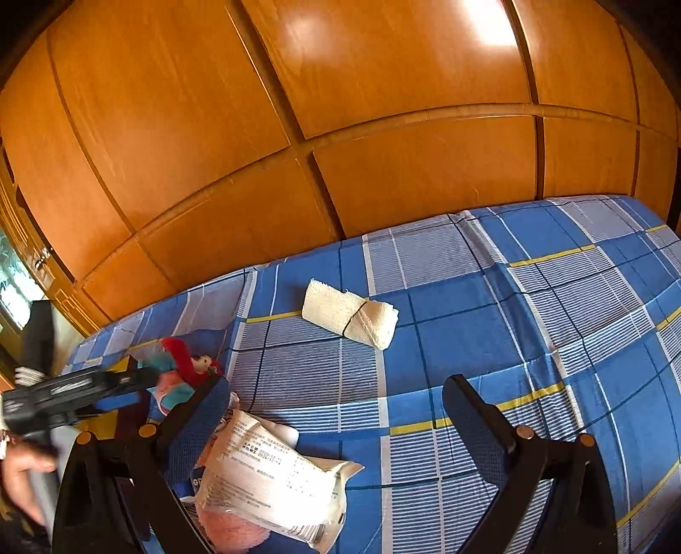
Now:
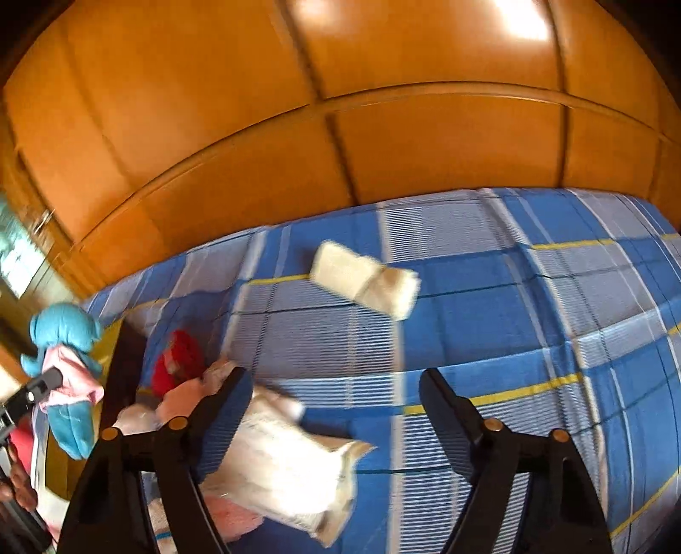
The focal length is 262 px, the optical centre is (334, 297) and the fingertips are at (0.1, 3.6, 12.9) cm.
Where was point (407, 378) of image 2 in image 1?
[390, 402]
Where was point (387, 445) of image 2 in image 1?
[376, 463]
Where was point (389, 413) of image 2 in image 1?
[376, 434]
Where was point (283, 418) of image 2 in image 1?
[281, 443]
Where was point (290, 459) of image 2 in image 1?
[287, 478]
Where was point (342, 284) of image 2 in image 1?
[329, 319]
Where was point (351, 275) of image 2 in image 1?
[336, 310]
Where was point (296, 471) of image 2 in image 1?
[293, 489]
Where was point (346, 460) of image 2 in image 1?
[338, 479]
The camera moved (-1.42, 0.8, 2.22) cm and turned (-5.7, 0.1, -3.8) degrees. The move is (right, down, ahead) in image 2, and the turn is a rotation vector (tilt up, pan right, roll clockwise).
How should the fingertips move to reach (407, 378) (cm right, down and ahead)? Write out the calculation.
In image 1: (390, 402)
Lens distortion: small
Corrected for the turn = (390, 402) rotated by (5.7, -0.1, 3.8) degrees = (382, 376)
Parallax in x = 382 - 407 = -25 px
Pixels from centre = 382 - 334 = 48 px
Depth = (focal length * move right - pixels from centre * move ahead) / parallax = (262 * (-1.42) - 48 * 2.22) / (-25) = (-372.04 - 106.56) / (-25) = -478.6 / (-25) = 19.1 cm
Right of the camera ~ 5.6 cm
Down from the camera ~ 6.3 cm
Offset = (right, down, depth) - fingertips = (5.6, 6.3, 19.1) - (0.1, 3.6, 12.9) = (5.5, 2.7, 6.2) cm
Between the fingers? no
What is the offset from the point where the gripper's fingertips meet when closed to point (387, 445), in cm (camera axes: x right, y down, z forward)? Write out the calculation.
In image 1: (376, 463)
Lens distortion: too large to triangulate
Estimated depth ~ 16.5 cm
Right of the camera ~ 3.8 cm
Down from the camera ~ 10.7 cm
Offset = (right, down, depth) - fingertips = (3.8, 10.7, 16.5) - (0.1, 3.6, 12.9) = (3.7, 7.1, 3.6) cm
Between the fingers? no
